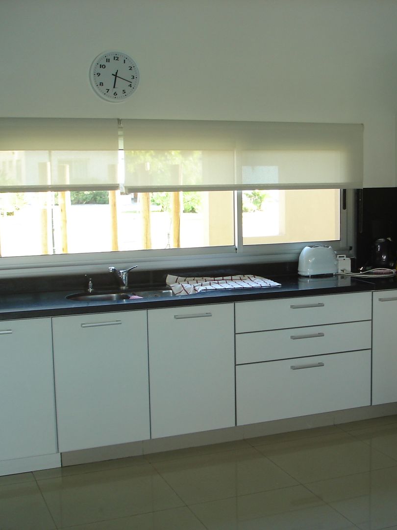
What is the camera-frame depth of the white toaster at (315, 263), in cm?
443.4
